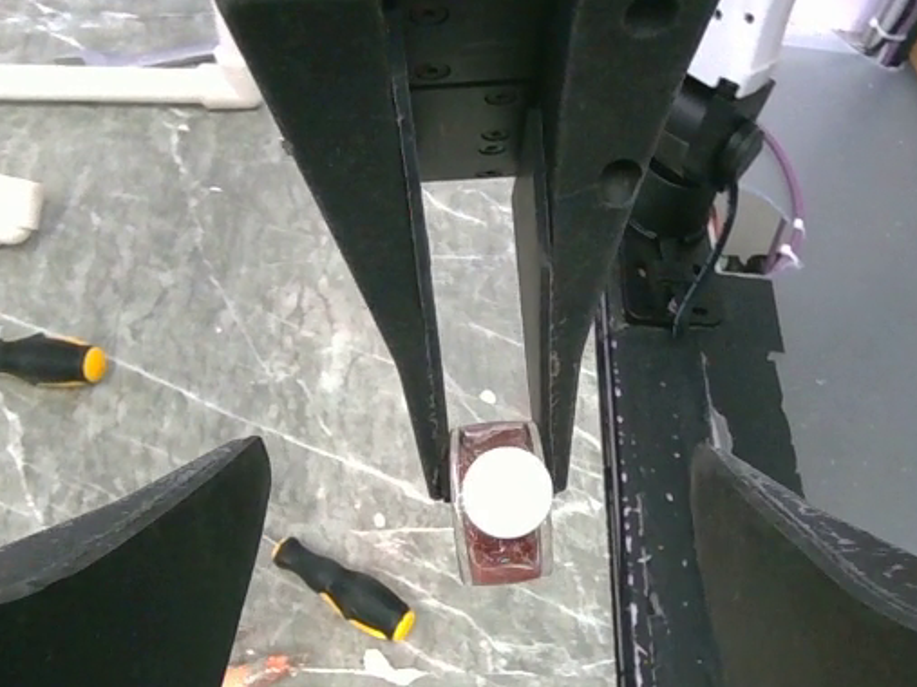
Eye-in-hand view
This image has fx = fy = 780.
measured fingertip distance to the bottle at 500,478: 2 cm
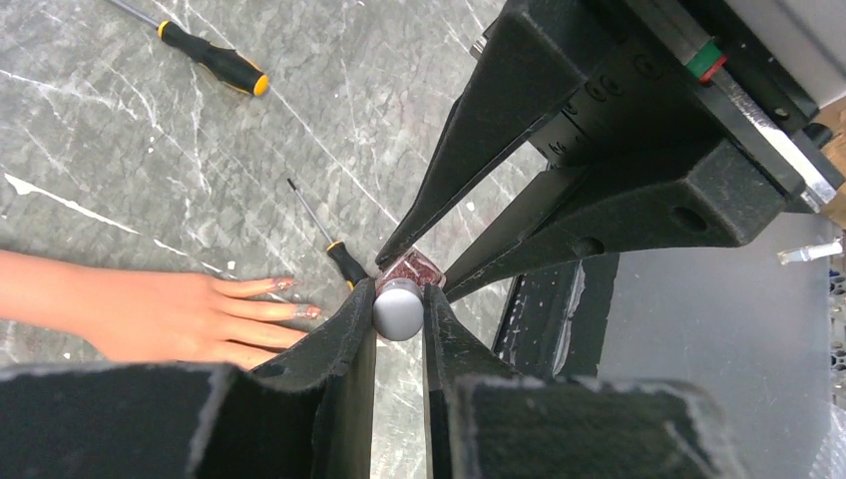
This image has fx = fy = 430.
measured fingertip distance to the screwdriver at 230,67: 34 cm
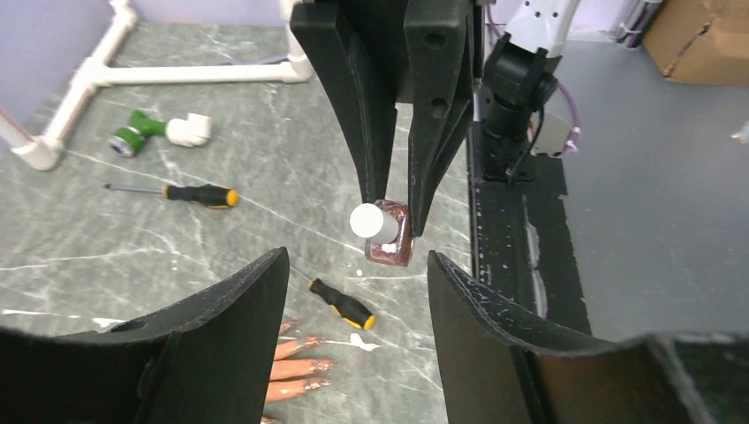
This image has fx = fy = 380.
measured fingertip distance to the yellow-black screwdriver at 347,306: 28 cm
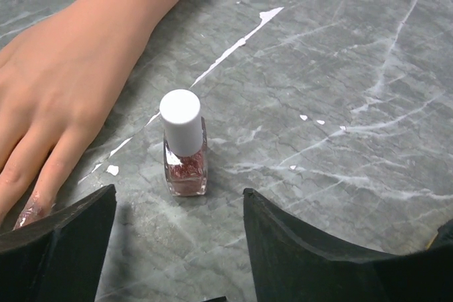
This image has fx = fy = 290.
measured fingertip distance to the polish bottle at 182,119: 5 cm
